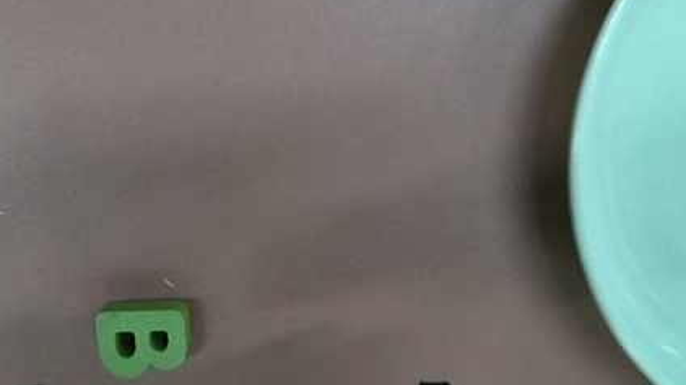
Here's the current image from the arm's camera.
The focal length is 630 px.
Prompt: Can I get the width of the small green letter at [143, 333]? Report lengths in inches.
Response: 1.3 in.

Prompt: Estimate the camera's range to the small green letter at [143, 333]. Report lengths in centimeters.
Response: 21.6 cm.

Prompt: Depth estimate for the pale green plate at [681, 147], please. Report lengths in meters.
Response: 0.199 m.

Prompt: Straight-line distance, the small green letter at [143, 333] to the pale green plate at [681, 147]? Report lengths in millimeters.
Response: 187 mm.

